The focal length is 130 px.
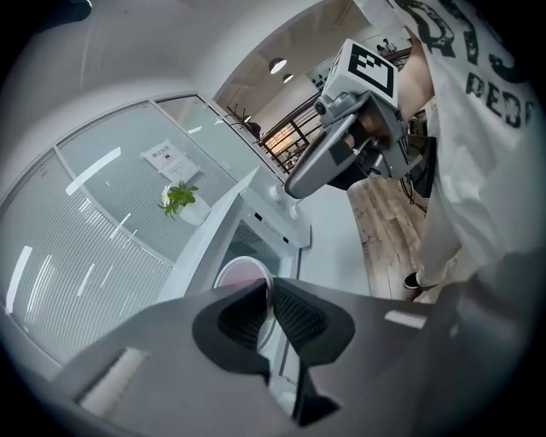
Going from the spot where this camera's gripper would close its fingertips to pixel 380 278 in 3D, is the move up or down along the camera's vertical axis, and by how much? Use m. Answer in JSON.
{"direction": "down", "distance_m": 0.374}

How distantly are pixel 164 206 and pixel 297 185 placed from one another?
14.17 inches

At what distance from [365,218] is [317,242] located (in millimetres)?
976

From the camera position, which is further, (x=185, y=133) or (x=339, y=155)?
(x=185, y=133)

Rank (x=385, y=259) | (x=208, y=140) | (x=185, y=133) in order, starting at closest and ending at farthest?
(x=385, y=259) → (x=185, y=133) → (x=208, y=140)

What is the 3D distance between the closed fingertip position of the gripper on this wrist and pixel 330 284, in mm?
225

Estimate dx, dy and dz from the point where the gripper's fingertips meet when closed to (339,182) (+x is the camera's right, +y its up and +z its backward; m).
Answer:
(0.088, 0.101, -0.055)

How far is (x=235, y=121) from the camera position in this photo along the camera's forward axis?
184.5 cm

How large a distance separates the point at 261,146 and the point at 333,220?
2188 millimetres

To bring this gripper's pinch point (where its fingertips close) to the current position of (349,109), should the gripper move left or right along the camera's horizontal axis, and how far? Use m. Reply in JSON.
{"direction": "right", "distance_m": 0.072}

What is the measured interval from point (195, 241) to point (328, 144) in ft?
1.038

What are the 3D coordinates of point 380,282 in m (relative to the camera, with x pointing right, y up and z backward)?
(0.737, -0.446, -0.653)

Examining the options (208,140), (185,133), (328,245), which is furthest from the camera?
(208,140)

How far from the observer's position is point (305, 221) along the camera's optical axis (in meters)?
0.389

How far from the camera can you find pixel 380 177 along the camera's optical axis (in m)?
1.123

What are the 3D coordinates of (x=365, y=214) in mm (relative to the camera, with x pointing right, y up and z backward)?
(880, 14, -1033)

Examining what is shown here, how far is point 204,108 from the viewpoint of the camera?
1.524m

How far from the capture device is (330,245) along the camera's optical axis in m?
0.327

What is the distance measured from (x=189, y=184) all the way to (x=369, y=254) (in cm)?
161.4

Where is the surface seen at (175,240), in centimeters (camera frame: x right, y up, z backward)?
(-70.4, -17.8, -81.2)

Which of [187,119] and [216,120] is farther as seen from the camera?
[216,120]

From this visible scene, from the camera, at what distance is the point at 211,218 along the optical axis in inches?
11.76

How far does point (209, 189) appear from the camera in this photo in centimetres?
118.3

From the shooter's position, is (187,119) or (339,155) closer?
(339,155)

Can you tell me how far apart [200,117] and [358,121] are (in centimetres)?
216.5

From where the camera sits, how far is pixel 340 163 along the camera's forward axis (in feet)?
0.367

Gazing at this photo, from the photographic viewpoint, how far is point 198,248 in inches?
8.51
